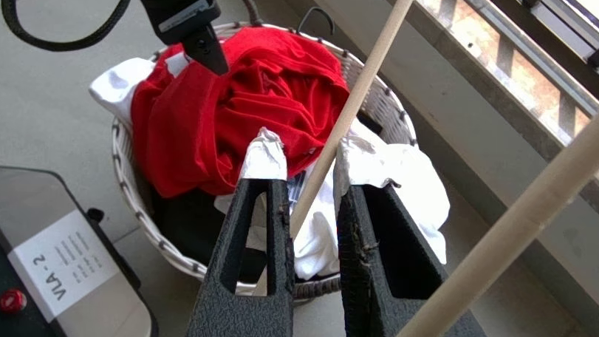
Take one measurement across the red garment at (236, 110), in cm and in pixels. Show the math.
Physical size ≈ 25.3 cm
Edge pixels: (133, 136), (344, 83)
Size in pixels = √((344 - 133)² + (136 - 83)²) = 218 px
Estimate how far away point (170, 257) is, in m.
0.506
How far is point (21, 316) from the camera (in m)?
0.553
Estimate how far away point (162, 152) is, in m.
0.513
